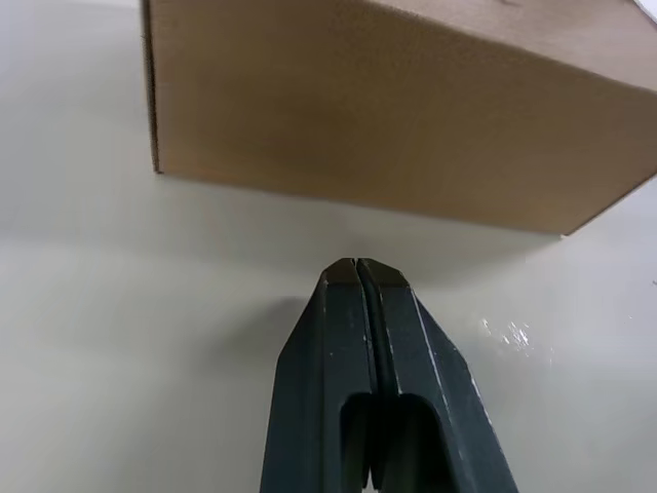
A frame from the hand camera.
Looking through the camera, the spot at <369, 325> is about 66 mm away.
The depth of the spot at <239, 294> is 94 mm.
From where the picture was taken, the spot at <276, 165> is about 101 mm away.
